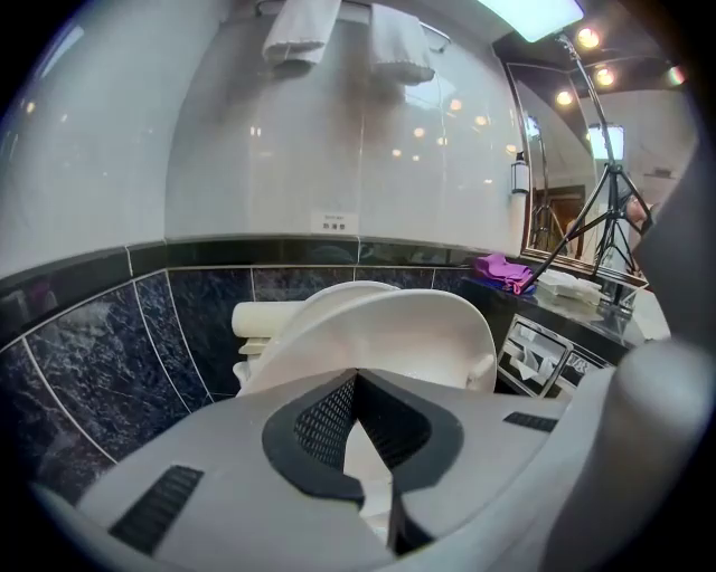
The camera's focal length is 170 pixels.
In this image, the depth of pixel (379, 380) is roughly 9.0 cm.
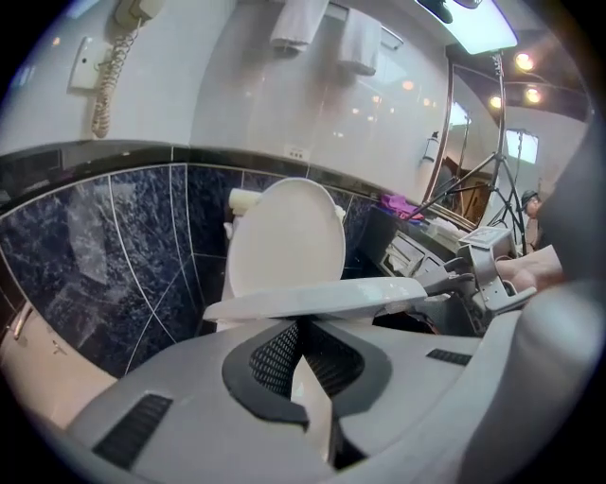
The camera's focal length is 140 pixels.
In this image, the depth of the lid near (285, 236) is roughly 40.3 cm.
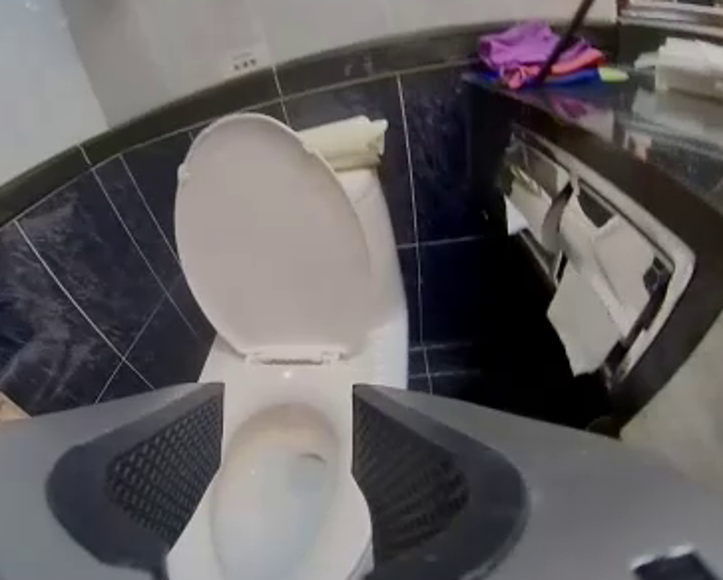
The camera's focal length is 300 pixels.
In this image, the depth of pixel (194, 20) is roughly 37.1 cm.
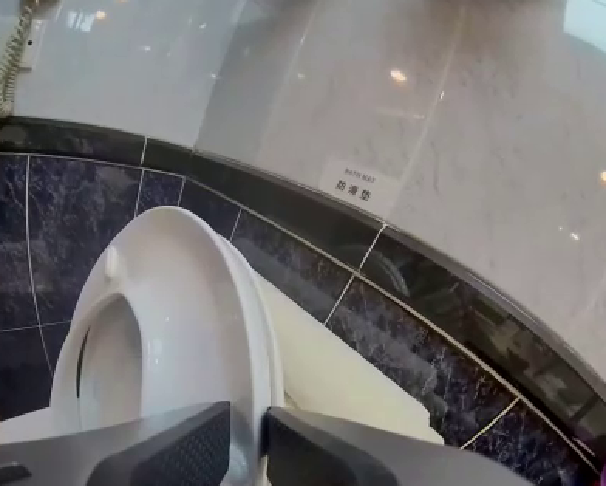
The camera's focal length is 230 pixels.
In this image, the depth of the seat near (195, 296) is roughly 12.1 cm.
